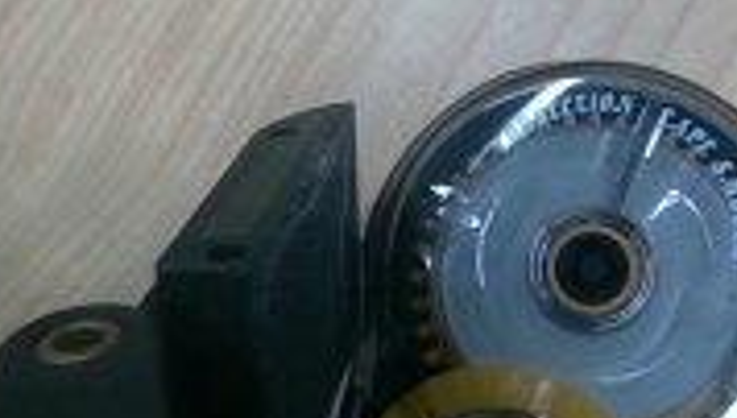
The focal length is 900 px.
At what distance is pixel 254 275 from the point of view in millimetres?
70

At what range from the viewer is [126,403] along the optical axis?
0.212 feet

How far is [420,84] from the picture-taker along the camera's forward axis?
0.12 metres

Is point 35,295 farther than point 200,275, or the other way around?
point 35,295

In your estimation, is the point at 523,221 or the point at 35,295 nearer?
the point at 523,221

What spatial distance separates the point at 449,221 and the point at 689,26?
0.05m

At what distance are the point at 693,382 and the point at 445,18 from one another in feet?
0.20

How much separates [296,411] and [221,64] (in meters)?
0.06

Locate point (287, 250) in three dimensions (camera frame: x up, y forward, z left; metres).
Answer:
(-0.003, 0.076, 0.006)

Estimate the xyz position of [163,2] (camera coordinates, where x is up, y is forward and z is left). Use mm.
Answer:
(30, 133, 29)

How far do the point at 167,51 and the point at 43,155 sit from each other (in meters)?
0.02

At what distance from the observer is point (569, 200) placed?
0.09 metres

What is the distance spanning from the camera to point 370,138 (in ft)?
0.39

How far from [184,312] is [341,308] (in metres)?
0.02

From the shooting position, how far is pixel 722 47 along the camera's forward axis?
0.367 ft

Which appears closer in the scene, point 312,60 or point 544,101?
point 544,101

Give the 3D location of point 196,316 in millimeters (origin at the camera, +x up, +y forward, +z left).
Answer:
(-8, 71, 13)

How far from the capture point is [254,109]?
0.12m

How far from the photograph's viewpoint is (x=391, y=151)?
0.387 feet

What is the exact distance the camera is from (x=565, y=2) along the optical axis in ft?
0.39

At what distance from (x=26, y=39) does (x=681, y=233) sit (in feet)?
0.32
